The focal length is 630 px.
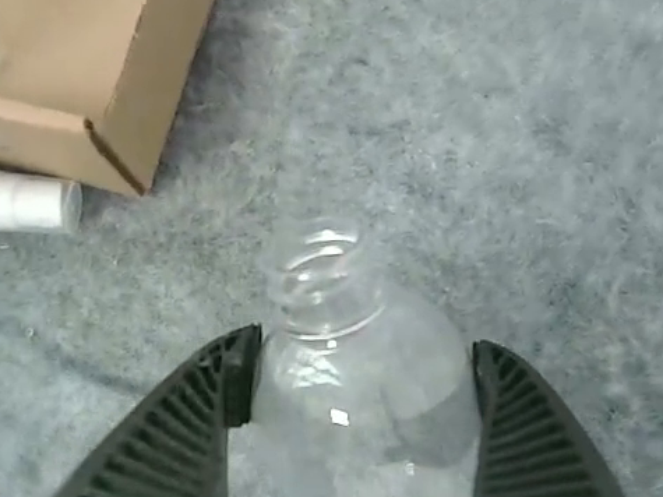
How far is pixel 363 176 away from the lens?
20.9cm

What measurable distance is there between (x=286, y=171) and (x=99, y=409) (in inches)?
3.71

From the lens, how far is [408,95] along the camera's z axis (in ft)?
0.703

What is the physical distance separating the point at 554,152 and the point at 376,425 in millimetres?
125

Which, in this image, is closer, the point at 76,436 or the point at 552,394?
the point at 552,394

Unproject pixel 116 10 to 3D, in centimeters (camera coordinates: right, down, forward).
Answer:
(-7.5, -8.3, 22.5)

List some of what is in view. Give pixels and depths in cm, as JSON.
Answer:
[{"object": "open bottle", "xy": [348, 398], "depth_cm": 12.6}]

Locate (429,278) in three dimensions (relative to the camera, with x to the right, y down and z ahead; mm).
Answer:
(31, 10, 200)

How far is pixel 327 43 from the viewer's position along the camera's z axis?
219mm

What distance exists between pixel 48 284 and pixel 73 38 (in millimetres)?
86

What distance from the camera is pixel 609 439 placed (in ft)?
0.617

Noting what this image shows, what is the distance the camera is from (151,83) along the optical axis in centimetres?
18.0

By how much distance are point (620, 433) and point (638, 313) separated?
3.8 centimetres

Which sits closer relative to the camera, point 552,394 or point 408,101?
point 552,394

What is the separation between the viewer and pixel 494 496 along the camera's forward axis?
0.089 meters

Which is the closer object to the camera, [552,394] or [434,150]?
[552,394]

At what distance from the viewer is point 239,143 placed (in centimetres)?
21.2

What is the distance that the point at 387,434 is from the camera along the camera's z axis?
4.94 inches
